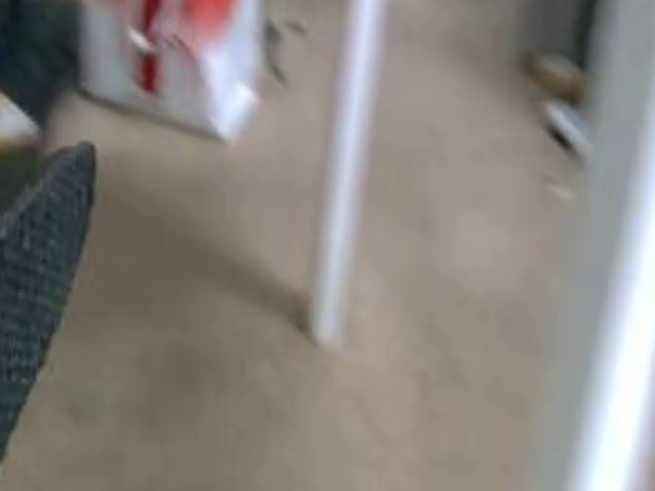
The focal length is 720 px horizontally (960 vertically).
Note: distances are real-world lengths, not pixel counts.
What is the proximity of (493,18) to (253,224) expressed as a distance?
4.362 feet

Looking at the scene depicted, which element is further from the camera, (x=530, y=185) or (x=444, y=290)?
(x=530, y=185)

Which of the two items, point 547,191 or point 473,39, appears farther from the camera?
point 473,39

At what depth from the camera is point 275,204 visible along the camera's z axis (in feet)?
3.79

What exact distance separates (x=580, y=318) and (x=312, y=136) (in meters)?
1.09

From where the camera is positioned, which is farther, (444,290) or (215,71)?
(215,71)

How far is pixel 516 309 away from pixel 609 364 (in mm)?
762

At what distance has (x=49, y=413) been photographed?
0.77m

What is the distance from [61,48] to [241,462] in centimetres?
79.2

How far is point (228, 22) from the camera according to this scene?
4.056 ft

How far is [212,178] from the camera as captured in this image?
1191 millimetres

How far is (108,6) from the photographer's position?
4.105ft

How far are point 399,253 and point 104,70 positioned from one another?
60.5 centimetres

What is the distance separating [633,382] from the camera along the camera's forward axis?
0.29 meters

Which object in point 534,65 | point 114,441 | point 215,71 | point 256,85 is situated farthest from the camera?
point 534,65

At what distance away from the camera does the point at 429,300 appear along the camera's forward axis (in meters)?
1.02

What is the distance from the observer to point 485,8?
224.1cm

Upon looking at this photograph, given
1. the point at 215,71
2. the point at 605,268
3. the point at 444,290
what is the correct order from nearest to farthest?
the point at 605,268
the point at 444,290
the point at 215,71

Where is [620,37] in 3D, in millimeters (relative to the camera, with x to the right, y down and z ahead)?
(111, -59, 267)

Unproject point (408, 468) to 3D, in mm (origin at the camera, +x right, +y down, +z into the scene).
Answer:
(86, 173, 783)

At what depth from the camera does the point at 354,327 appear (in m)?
0.95

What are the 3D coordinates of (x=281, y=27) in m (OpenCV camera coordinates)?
(-0.114, -0.415, 1.794)

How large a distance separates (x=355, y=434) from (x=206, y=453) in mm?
163
